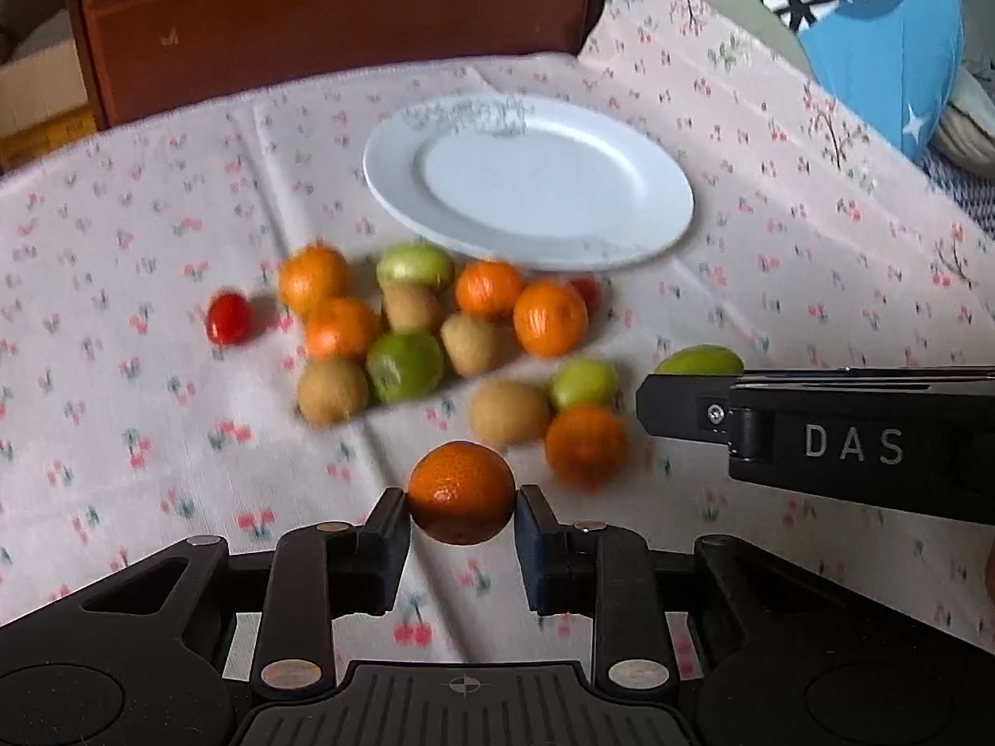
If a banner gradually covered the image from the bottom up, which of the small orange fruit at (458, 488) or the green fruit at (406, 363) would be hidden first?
The small orange fruit.
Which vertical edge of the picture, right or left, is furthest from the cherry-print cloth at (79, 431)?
Right.
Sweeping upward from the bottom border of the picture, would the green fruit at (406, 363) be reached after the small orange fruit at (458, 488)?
Yes.
